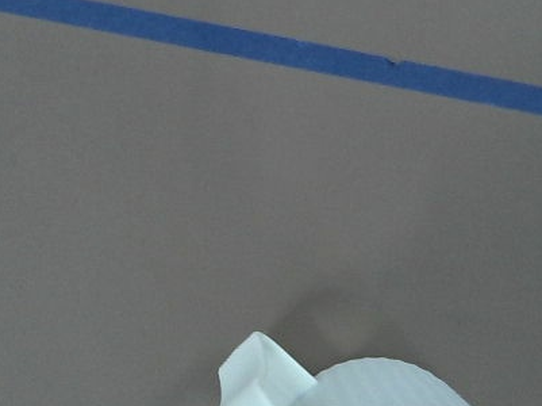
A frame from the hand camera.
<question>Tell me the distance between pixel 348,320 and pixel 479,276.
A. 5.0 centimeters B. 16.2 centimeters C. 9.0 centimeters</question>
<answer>A</answer>
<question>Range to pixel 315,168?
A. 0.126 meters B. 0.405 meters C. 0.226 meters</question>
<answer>C</answer>
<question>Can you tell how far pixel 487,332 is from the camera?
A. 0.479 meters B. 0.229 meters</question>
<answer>B</answer>
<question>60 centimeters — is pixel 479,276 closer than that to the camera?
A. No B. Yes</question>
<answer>B</answer>
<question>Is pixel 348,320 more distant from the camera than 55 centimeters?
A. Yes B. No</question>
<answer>B</answer>
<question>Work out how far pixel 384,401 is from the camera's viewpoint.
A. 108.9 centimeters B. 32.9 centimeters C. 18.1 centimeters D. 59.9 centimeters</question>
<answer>C</answer>
